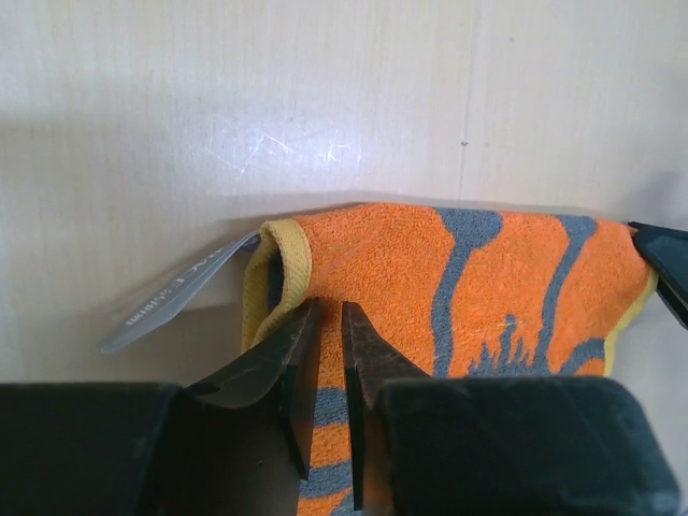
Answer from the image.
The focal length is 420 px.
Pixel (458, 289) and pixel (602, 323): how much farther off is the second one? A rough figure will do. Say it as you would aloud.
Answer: Three inches.
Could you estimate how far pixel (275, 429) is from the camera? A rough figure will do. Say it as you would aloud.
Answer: Three inches.
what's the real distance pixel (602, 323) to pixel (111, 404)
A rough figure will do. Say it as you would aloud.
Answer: Twelve inches.
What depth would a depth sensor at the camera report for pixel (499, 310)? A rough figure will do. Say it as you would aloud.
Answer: Eight inches.
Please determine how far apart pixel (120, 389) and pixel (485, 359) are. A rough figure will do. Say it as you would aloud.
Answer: Eight inches.
